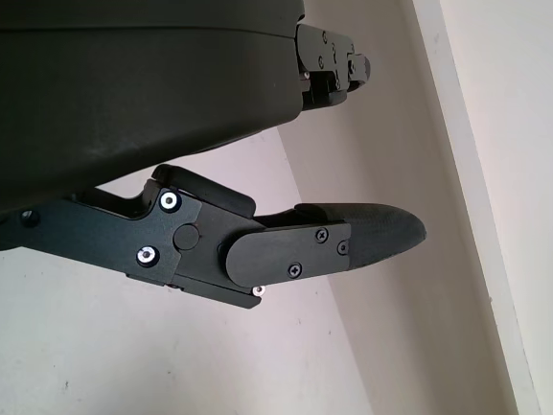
Estimate depth: the surface at (540, 305).
A: 17.8 centimeters B: 32.2 centimeters
Answer:
B: 32.2 centimeters
How far apart are the surface at (453, 206) and the surface at (502, 135) in real space, point to point?
A: 9.7 centimeters B: 6.6 centimeters
Answer:
B: 6.6 centimeters
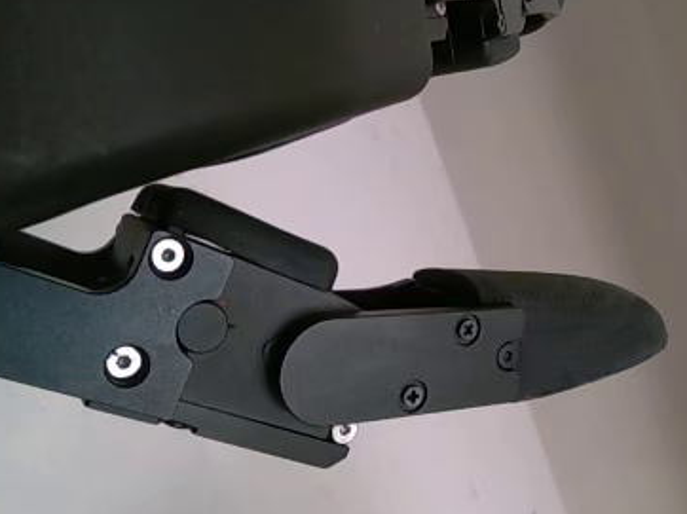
Estimate depth: the surface at (560, 238).
A: 72.0 centimeters B: 34.9 centimeters
Answer:
B: 34.9 centimeters
How far apart are the surface at (536, 258) and the surface at (257, 344) in real space, point to point?
A: 14.9 centimeters B: 29.3 centimeters C: 3.9 centimeters D: 7.6 centimeters
Answer:
B: 29.3 centimeters
